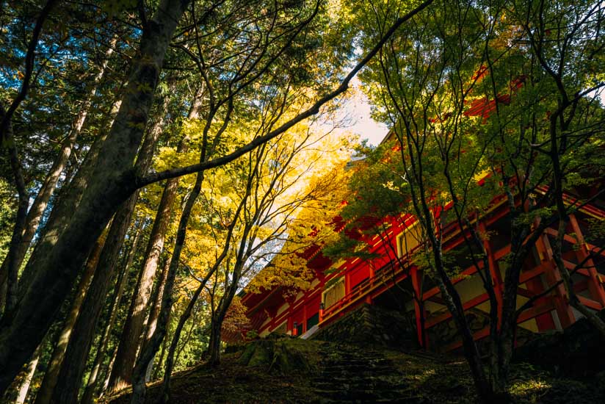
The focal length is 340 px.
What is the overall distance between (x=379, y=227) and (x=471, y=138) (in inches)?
275

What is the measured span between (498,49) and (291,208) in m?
5.69

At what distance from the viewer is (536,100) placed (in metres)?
5.20

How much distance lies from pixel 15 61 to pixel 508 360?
6162 millimetres

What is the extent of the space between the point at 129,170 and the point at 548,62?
21.8ft

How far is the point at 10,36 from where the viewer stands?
380 inches

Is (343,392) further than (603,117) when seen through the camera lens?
Yes

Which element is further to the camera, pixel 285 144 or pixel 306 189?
pixel 306 189

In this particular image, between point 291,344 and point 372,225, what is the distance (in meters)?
5.03

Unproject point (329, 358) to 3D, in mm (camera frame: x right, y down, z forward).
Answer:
(665, 3891, 8461)

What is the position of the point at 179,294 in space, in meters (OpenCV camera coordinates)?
(-5.69, 4.30, 15.77)

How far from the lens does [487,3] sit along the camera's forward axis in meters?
5.79

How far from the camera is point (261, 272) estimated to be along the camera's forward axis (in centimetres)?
1332

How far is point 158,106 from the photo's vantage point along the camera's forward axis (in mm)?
10695

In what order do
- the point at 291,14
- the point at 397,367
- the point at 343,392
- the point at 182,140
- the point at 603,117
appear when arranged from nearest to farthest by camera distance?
1. the point at 603,117
2. the point at 343,392
3. the point at 397,367
4. the point at 291,14
5. the point at 182,140

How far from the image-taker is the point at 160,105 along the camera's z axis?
10641 millimetres

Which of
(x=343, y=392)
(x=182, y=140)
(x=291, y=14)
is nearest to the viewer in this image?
(x=343, y=392)

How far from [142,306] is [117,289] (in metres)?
7.59

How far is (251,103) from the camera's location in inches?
411

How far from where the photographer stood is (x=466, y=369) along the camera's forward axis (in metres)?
6.60

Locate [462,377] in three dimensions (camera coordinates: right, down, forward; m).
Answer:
(2.80, 3.07, 5.95)

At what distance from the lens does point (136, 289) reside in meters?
9.06

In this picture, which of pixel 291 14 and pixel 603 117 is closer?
pixel 603 117
